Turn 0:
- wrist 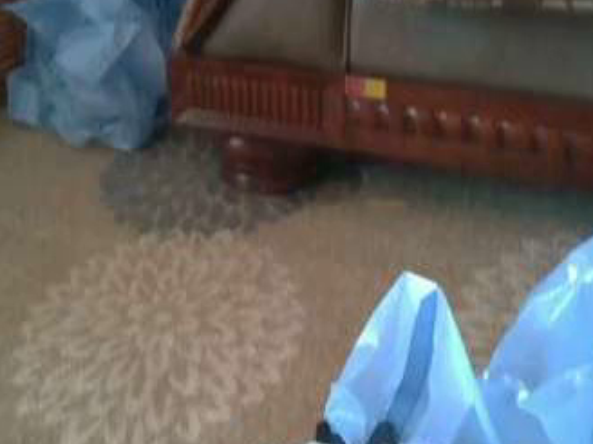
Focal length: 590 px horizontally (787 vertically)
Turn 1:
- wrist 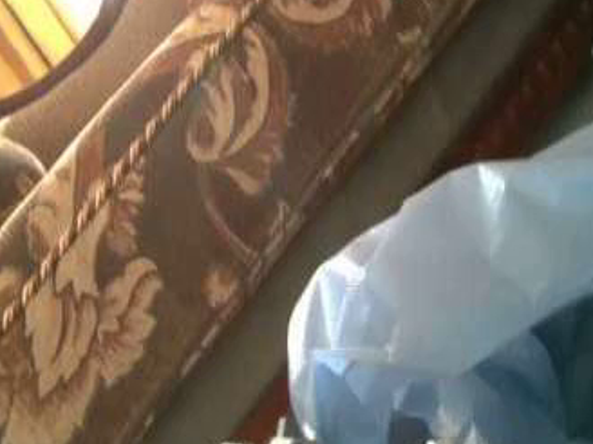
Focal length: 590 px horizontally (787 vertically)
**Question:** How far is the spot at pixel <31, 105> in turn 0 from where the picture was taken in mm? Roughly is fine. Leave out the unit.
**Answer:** 1099

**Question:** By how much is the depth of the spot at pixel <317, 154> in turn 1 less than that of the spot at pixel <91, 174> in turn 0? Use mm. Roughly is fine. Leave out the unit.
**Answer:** 314

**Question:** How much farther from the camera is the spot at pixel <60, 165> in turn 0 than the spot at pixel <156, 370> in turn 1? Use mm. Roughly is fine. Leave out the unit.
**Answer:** 409

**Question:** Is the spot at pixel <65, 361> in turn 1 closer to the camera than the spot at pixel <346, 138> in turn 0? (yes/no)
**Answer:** yes

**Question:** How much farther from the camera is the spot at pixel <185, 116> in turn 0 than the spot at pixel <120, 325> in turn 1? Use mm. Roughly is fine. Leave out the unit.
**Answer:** 294

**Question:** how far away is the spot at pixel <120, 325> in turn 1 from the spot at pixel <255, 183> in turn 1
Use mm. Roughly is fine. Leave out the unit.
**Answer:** 176

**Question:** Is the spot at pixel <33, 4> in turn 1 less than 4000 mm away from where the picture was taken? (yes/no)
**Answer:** yes

